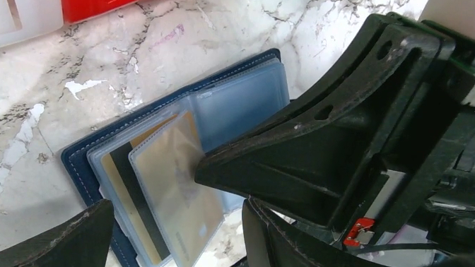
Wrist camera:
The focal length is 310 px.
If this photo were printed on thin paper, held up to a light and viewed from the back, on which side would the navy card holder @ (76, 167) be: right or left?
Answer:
right
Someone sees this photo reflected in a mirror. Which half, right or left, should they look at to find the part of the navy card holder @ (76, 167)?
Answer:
right
